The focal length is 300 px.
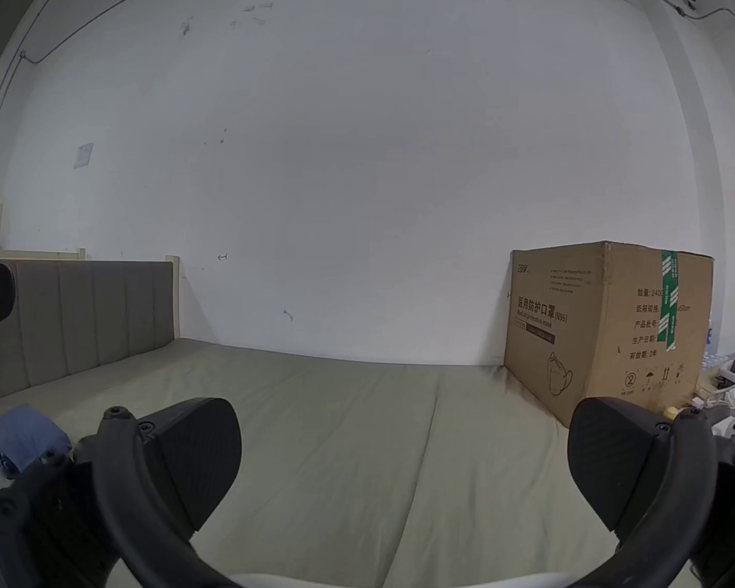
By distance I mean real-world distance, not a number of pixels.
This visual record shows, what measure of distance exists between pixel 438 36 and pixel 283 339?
1638 mm

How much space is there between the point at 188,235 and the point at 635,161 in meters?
2.31

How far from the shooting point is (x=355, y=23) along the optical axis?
3.544 feet

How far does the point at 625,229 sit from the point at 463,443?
4.272 ft

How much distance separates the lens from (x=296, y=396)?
0.83 meters

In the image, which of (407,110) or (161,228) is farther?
(161,228)

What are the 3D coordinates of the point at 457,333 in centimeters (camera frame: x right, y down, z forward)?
(37.2, 17.1, 119.4)

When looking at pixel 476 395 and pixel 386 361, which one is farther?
pixel 386 361

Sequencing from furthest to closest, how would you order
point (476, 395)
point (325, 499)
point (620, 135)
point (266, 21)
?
point (266, 21)
point (620, 135)
point (476, 395)
point (325, 499)

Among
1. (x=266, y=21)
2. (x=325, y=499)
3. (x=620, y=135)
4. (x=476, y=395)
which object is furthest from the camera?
(x=266, y=21)

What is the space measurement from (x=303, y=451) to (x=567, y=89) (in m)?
1.83

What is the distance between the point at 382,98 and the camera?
1116mm

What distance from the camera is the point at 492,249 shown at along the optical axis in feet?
3.76

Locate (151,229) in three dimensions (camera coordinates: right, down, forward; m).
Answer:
(-1.143, -0.299, 1.269)

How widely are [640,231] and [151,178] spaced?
8.507 feet

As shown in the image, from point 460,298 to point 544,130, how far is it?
0.89 metres

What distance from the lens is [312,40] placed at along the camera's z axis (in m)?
1.11

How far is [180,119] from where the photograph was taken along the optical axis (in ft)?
3.95

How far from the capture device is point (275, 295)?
1239mm

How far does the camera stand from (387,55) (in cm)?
108.9

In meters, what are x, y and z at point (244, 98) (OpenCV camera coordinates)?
(-0.642, -0.936, 1.166)

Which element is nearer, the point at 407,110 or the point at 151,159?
the point at 407,110

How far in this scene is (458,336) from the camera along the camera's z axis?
1195mm
